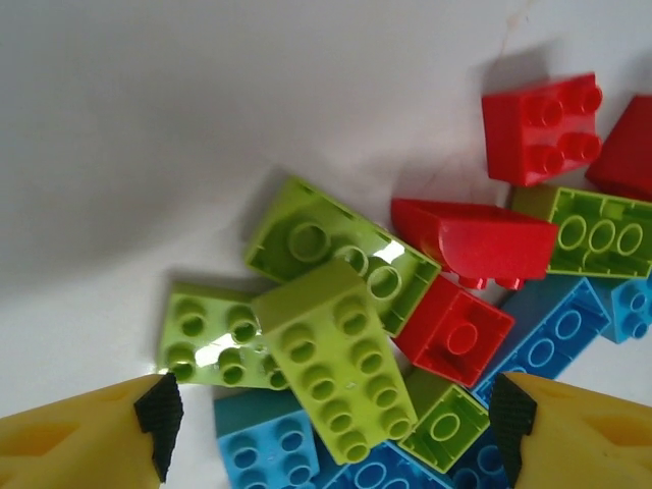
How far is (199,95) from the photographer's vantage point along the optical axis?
0.380 feet

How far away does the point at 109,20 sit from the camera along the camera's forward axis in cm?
10.4

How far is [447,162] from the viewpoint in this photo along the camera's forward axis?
0.148 m

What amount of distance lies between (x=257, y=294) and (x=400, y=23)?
0.100 metres

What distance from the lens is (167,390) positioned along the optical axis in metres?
0.089

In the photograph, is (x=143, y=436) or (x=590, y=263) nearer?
(x=143, y=436)

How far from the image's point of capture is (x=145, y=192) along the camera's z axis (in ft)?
0.390

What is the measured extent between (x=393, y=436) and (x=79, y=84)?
0.141 metres

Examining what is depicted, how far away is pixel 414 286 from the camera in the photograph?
0.145m

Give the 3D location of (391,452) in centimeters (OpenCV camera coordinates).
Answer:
(2.5, 8.1, 15.5)

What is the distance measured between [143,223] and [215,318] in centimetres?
3.7

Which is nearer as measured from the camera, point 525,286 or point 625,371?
point 525,286

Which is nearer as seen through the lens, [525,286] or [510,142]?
[510,142]

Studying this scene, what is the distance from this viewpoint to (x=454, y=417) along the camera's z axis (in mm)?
159

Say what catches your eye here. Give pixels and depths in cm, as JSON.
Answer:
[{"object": "long lime green brick", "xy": [336, 372], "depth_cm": 11.9}]

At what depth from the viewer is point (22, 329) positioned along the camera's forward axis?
0.392 feet

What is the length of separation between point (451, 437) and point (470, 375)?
0.033 meters

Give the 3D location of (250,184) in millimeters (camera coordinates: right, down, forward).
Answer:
(-24, -19, 128)
